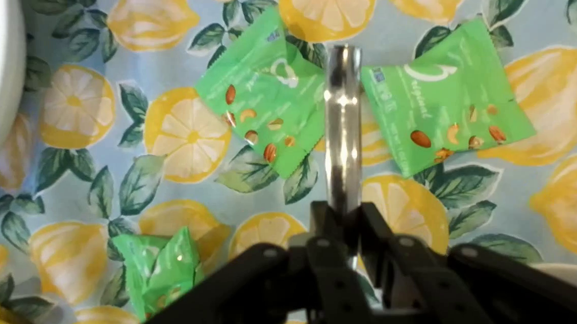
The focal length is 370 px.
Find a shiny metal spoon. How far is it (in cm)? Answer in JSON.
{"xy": [343, 127], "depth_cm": 15.7}
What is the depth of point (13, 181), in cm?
33.1
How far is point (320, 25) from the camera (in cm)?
28.6
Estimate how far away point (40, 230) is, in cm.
30.5
